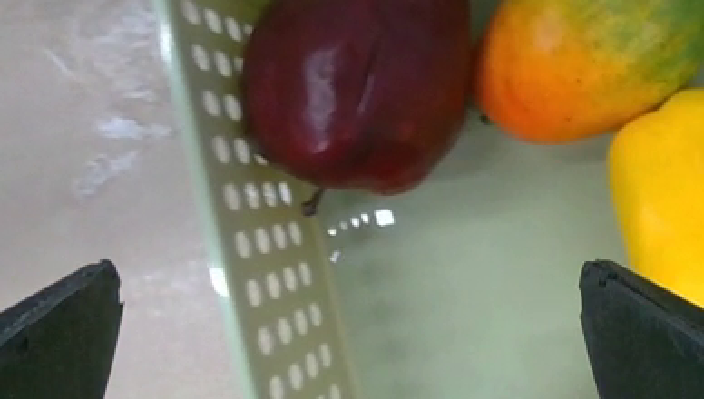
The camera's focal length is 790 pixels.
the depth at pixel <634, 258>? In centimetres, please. Approx. 23.7 centimeters.
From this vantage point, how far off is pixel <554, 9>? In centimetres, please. Approx. 23.5 centimeters.
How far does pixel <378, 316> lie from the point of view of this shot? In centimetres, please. Approx. 30.0 centimeters.
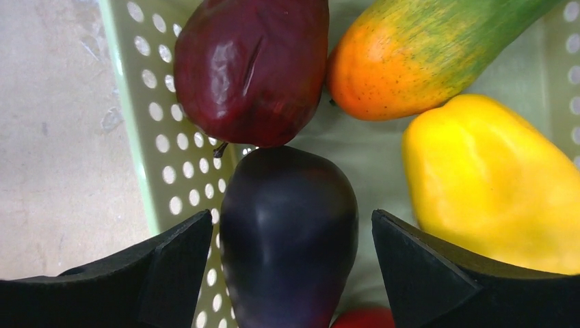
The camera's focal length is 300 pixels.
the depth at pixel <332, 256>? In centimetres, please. Approx. 13.4 centimeters.
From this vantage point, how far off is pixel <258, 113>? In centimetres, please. Approx. 13.1 centimeters.
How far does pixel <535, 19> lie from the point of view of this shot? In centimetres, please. Approx. 12.7 centimeters.
